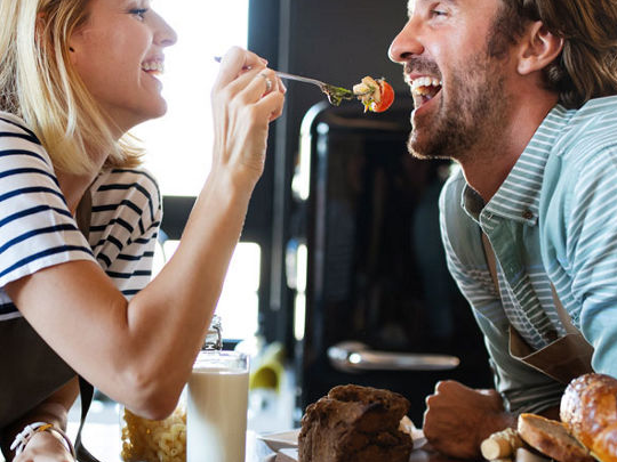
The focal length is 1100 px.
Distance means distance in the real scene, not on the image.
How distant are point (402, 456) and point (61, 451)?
405 millimetres

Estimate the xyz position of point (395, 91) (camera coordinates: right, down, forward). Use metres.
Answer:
(0.22, -0.36, 2.92)

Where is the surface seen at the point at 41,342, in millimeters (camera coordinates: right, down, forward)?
(-323, 136, 1307)

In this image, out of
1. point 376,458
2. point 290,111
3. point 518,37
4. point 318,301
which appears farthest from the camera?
point 290,111

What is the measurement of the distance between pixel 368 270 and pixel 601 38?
1060 millimetres

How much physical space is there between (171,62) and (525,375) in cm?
75

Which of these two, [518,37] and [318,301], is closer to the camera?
[518,37]

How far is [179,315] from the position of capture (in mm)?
1183

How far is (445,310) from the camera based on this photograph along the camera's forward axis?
2822 millimetres

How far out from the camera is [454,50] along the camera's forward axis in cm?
189

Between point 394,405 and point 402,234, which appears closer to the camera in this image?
point 394,405

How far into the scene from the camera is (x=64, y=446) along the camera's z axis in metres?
1.27

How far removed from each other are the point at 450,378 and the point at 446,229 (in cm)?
99

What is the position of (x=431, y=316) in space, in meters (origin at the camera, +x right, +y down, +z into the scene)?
(0.31, 0.22, 2.82)

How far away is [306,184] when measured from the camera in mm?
2860

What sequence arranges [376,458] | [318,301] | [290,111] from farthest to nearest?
[290,111] > [318,301] > [376,458]

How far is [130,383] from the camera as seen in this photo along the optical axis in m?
1.18

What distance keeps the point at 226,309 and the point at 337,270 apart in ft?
2.22

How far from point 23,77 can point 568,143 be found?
76cm

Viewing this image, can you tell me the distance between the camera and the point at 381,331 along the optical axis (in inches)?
110

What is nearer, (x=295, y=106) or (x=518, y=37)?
(x=518, y=37)

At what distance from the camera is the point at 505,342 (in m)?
1.86

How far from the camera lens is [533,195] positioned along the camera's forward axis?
165 cm
